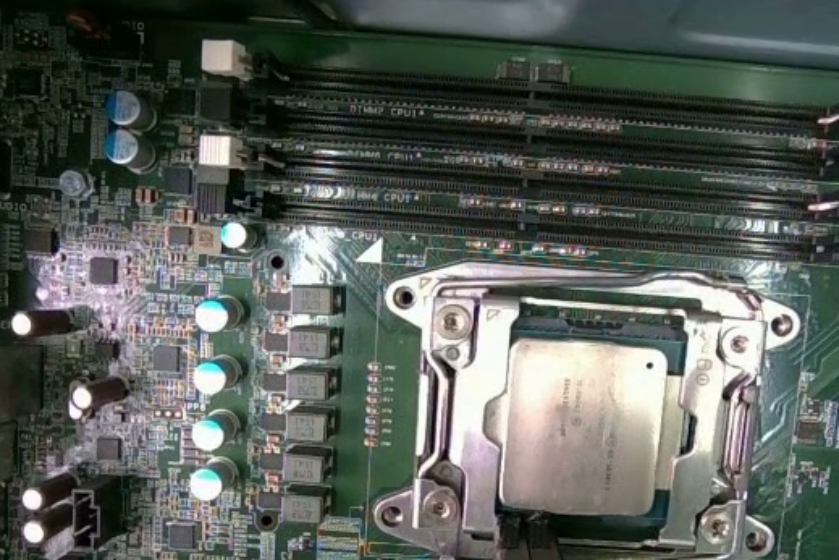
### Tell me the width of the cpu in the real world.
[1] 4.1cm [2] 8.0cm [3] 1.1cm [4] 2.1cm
1

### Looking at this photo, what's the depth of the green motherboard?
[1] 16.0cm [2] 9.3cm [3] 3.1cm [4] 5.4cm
1

